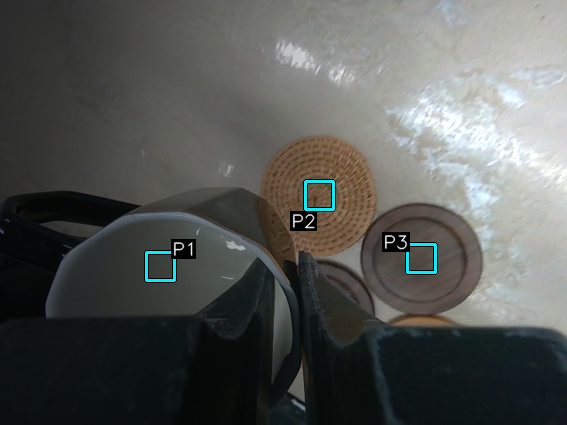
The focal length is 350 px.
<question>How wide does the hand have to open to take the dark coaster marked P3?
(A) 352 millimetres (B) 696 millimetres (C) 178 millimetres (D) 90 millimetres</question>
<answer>(D) 90 millimetres</answer>
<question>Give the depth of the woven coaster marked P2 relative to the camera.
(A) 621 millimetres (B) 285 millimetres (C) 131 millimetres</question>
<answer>(B) 285 millimetres</answer>
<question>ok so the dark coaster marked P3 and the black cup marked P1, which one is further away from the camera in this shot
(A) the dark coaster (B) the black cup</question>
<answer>(A) the dark coaster</answer>
